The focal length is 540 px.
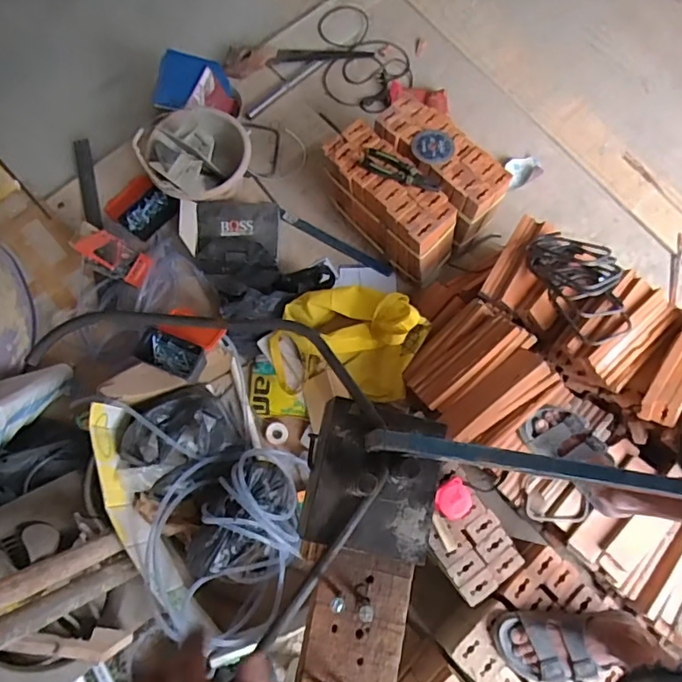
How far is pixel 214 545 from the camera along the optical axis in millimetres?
1043

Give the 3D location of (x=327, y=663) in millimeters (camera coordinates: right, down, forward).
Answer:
(-8, 194, 324)

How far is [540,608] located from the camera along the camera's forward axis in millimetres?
993

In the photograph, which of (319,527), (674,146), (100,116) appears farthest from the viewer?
(100,116)

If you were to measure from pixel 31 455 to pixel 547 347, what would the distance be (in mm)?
1081

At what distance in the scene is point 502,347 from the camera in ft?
3.532

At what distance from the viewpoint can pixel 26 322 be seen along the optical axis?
128.9 cm

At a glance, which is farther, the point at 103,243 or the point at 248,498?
the point at 103,243

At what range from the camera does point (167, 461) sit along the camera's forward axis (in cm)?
111.9

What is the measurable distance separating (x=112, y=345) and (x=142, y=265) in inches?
8.44

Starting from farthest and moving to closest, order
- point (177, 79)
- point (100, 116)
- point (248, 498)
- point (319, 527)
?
point (100, 116)
point (177, 79)
point (248, 498)
point (319, 527)

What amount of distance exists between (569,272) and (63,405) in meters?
1.182

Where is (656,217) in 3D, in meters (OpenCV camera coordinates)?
(0.860, -0.337, 1.474)

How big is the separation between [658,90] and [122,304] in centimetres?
163.4

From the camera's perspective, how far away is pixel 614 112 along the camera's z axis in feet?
5.130

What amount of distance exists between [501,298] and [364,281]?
41.4cm

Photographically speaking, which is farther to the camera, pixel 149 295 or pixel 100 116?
pixel 100 116

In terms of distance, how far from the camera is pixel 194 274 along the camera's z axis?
4.590 feet

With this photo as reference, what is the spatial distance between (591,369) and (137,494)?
914mm

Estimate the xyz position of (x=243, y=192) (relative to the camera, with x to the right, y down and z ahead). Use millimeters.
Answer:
(-273, -415, 1502)

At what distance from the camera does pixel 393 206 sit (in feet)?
4.035

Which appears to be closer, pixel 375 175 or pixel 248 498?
pixel 248 498

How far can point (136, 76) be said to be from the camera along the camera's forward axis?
1.839 meters
